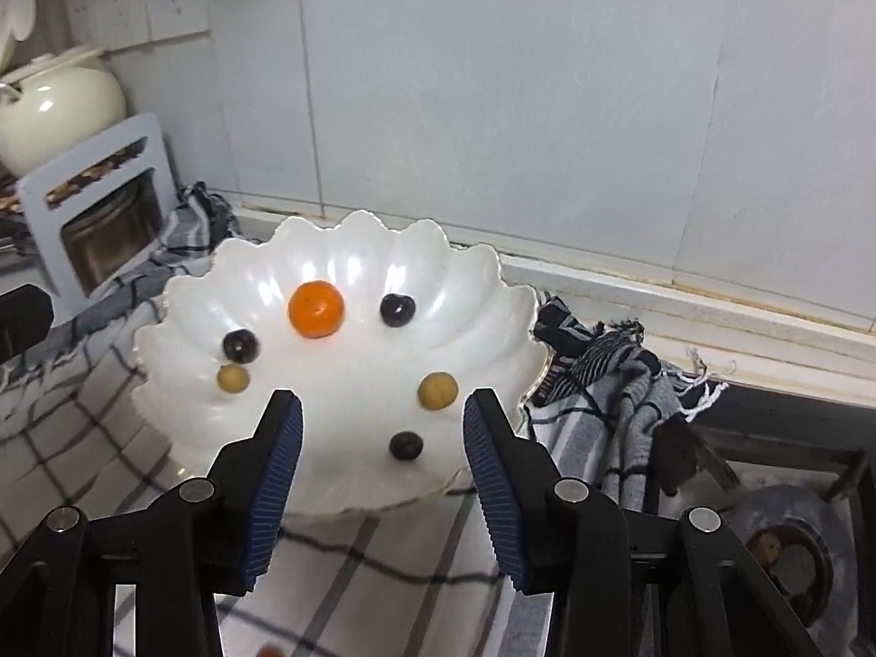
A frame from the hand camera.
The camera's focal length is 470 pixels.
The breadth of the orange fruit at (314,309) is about 1.8 in.
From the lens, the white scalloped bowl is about 13.7 in away.
